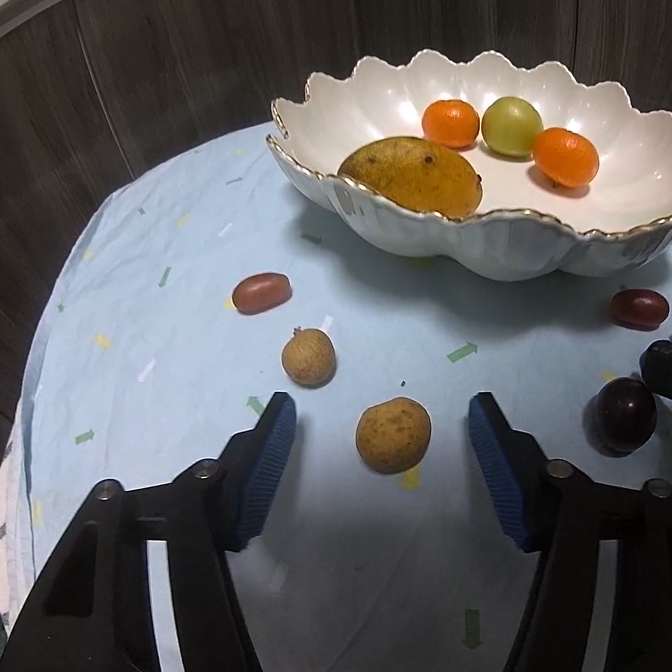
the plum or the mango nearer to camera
the plum

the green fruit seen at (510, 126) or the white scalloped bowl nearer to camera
the white scalloped bowl

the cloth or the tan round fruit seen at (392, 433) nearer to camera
the tan round fruit

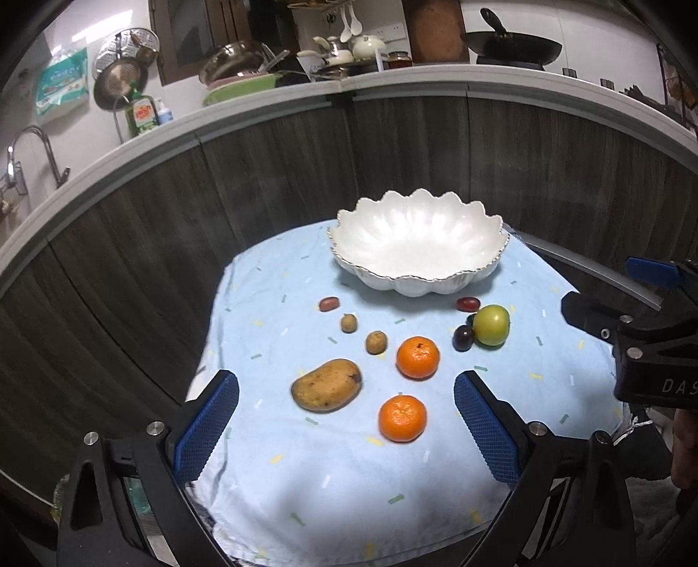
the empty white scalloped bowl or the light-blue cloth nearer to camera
the light-blue cloth

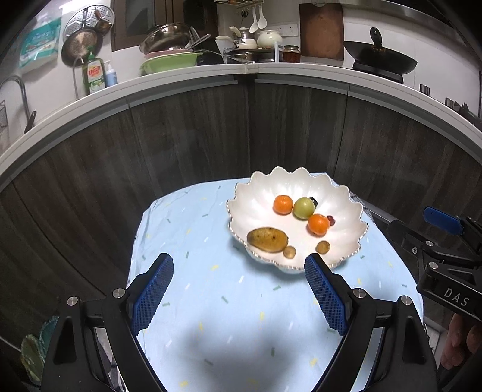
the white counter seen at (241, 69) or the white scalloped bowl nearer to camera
the white scalloped bowl

